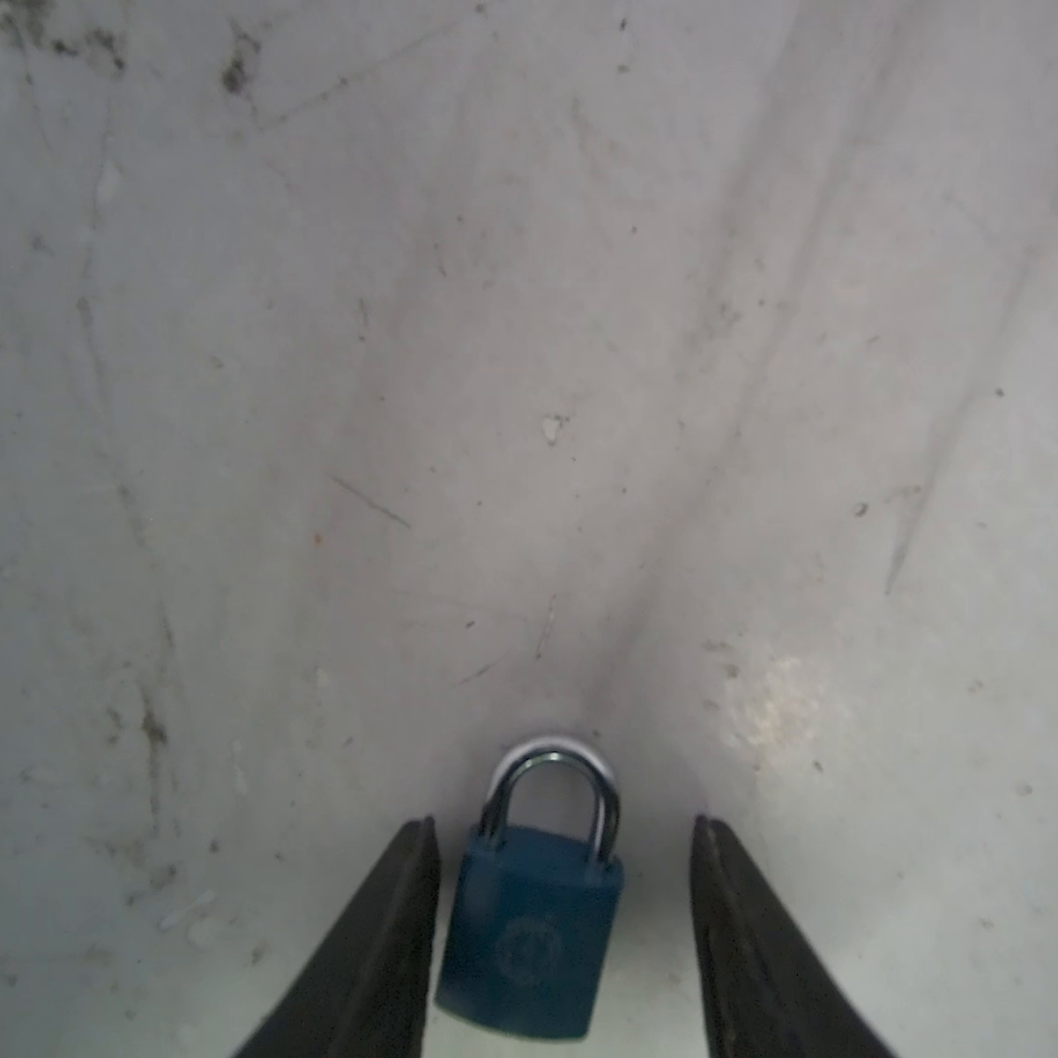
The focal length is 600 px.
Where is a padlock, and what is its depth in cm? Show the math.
Position in the image: (540, 883)
Opposite edges: (462, 866), (616, 904)
Apparent span = √((616 - 462)² + (904 - 866)²) = 159 px
Physical span ≈ 2.4 cm
Depth = focal length · physical span / apparent span = 600 · 2.4 / 159 = 9.1 cm
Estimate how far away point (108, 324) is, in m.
0.093
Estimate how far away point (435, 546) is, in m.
0.095
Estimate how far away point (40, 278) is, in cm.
9.3
